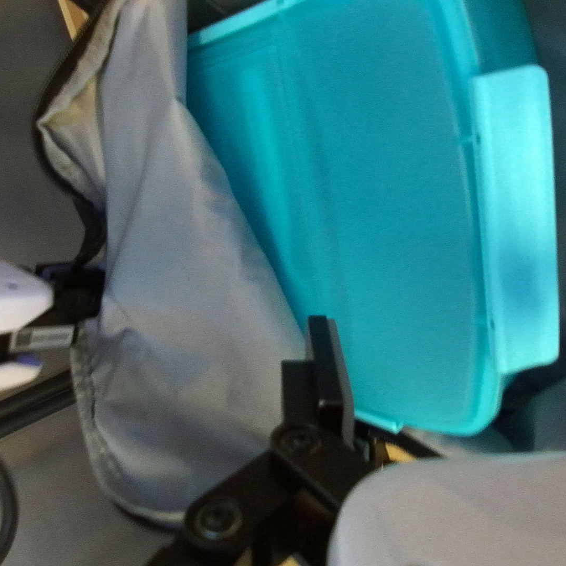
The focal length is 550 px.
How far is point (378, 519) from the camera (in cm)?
7.3
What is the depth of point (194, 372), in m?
0.289
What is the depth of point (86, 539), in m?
0.866
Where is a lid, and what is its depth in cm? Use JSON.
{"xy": [368, 101], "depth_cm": 20.8}
